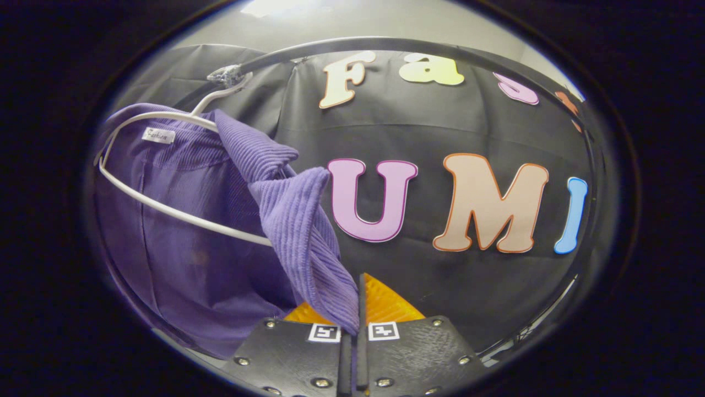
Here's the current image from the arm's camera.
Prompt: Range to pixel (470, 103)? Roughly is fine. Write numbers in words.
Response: fourteen inches

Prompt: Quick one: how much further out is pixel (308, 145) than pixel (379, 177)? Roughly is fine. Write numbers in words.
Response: six inches

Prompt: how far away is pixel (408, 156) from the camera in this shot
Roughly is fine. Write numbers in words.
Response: eighteen inches

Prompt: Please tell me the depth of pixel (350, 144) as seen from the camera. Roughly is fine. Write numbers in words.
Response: twenty-two inches

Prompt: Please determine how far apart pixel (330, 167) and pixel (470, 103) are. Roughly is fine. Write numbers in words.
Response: twenty-one inches

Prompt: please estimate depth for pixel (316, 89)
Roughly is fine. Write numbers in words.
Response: twenty-seven inches

